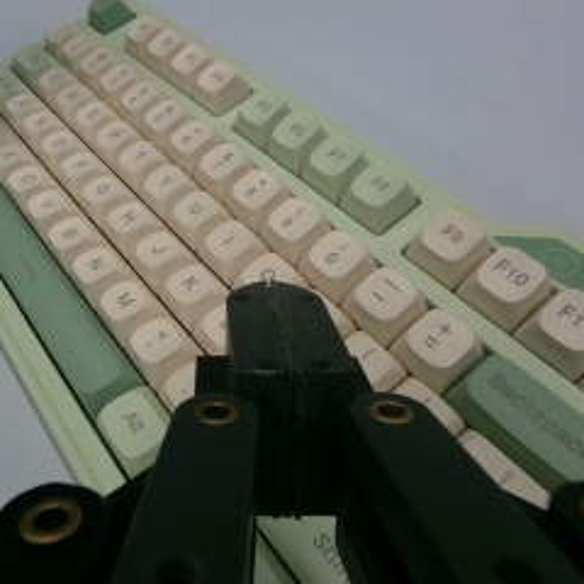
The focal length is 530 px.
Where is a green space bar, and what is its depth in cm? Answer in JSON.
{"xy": [88, 358], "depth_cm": 15.3}
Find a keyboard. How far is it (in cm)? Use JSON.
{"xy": [135, 183], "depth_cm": 19.5}
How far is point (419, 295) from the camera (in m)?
0.143
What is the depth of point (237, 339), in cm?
8.5
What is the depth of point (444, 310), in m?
0.138
